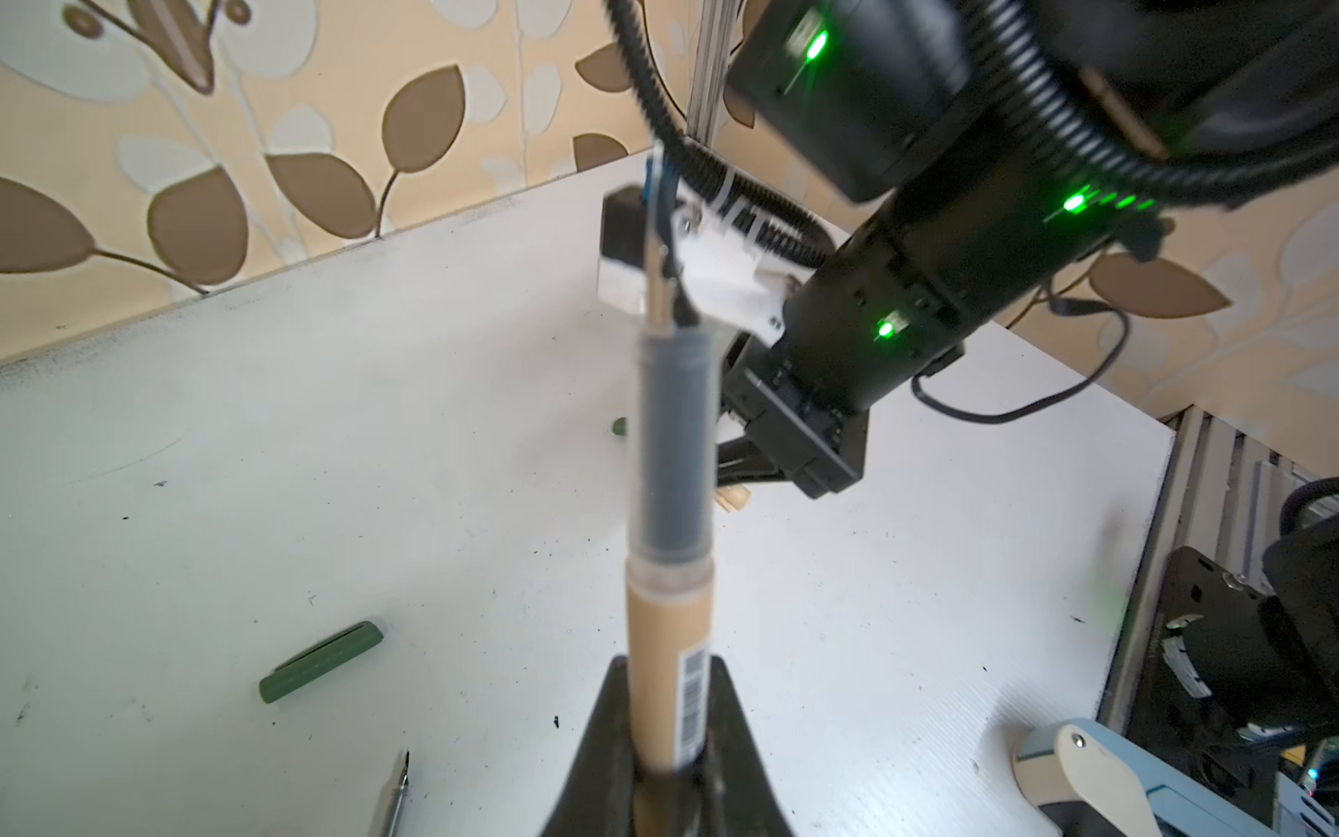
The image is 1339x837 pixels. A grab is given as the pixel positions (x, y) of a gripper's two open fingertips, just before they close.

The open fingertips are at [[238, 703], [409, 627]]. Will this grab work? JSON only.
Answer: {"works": true}

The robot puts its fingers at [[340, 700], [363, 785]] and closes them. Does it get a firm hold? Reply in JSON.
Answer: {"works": false, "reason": "misses"}

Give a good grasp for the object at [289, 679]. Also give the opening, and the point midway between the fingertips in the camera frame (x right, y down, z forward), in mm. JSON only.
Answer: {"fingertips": [[234, 708], [411, 619]], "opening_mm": 89, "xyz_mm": [-195, 130, 267]}

